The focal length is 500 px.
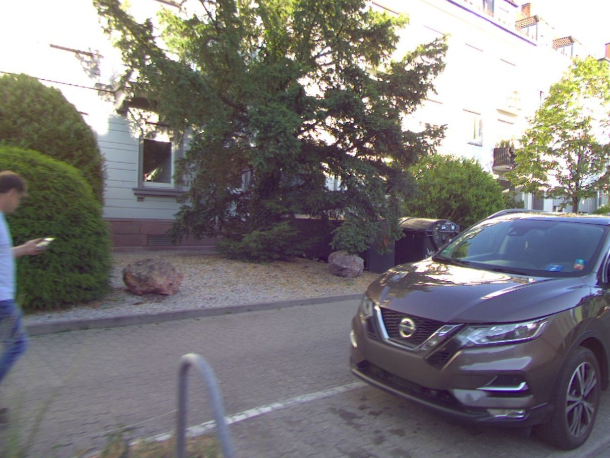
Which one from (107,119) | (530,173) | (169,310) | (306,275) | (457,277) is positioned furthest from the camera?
(530,173)

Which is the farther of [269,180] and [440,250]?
[269,180]

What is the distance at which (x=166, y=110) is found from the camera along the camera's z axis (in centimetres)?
826

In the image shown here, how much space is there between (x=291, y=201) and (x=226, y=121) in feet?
6.83

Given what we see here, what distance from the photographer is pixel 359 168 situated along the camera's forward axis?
944 cm

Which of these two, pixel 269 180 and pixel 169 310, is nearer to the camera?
pixel 169 310

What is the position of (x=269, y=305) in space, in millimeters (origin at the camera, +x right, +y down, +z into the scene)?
(-551, 1148, 7829)

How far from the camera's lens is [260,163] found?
8.53 meters

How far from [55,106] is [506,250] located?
835 cm

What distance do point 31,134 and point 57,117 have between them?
0.69 m

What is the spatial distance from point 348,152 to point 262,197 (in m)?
2.09

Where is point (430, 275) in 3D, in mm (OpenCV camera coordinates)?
(986, 356, 3905)

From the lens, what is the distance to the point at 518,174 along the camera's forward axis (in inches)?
809

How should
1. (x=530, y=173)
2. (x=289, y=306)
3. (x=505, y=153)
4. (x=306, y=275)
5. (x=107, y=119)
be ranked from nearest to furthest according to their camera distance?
(x=289, y=306), (x=306, y=275), (x=107, y=119), (x=530, y=173), (x=505, y=153)

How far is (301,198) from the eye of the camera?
1075 centimetres

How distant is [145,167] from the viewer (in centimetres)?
1703

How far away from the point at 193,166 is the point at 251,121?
64.9 inches

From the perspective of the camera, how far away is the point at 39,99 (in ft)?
31.1

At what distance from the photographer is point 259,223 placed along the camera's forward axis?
11571mm

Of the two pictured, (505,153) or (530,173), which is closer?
(530,173)

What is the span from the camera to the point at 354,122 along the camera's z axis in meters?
9.32

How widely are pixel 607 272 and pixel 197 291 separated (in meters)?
6.22

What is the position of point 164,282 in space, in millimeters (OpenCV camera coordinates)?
(-2094, 771, 7581)
